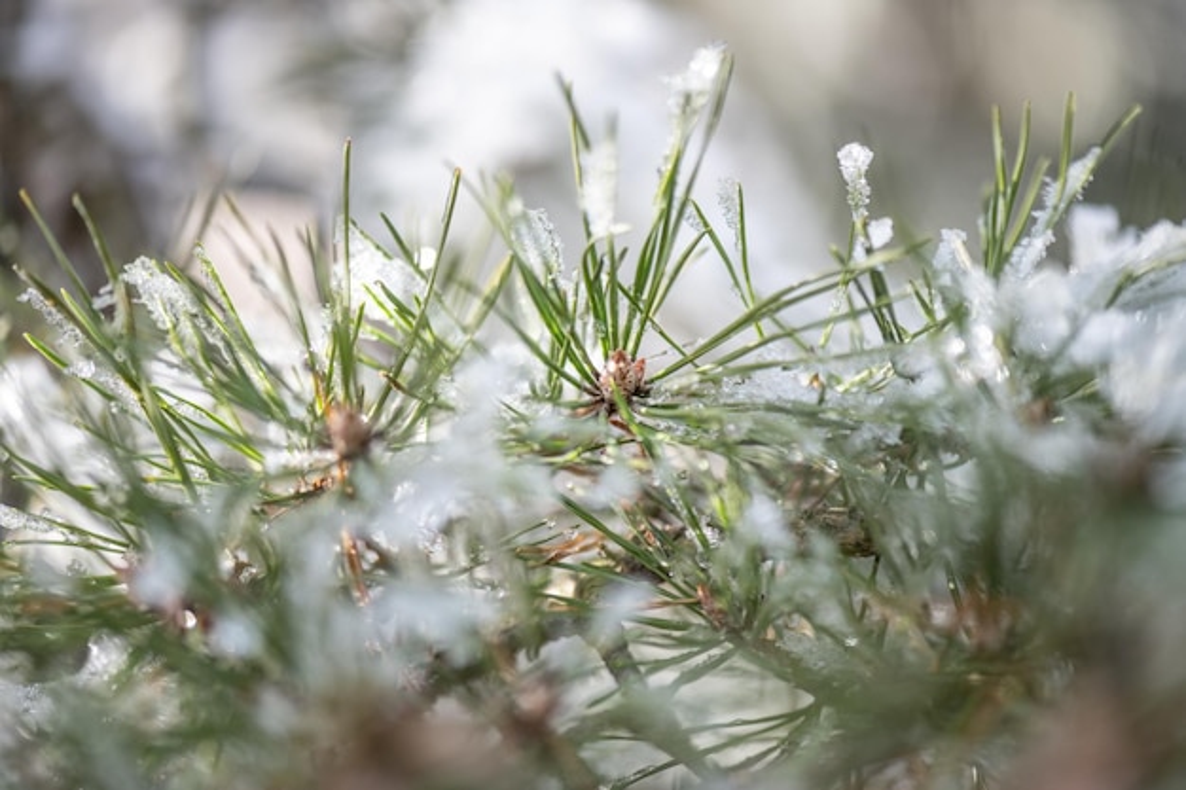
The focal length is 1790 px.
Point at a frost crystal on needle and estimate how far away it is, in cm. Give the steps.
Position in the image: (601, 190)
Opposite edges: (599, 143), (603, 237)
Size in the image = √((603 - 599)² + (237 - 143)²) = 94 px
Actual size ≈ 1.4 cm
Distance from the camera = focal length · actual size / size in the image = 1790 · 1.4 / 94 = 26.7 cm
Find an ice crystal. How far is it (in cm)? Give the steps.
Position in the image: (1050, 215)
Opposite edges: (1012, 277), (1094, 148)
Size in the image = √((1094 - 1012)² + (277 - 148)²) = 153 px
Actual size ≈ 2.2 cm
Distance from the camera = focal length · actual size / size in the image = 1790 · 2.2 / 153 = 25.7 cm
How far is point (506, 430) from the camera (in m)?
0.26
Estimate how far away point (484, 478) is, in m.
0.23
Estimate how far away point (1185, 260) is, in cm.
24.6
